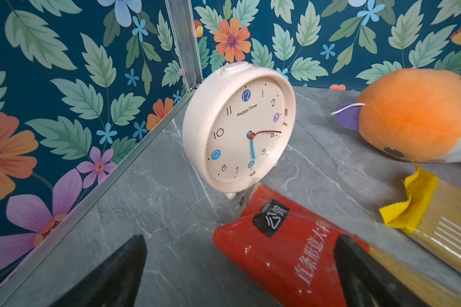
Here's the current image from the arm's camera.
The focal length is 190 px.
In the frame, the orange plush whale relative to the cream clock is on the right.
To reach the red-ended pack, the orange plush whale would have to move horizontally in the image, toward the left.
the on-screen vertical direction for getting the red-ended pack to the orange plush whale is up
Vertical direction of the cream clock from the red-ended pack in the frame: up
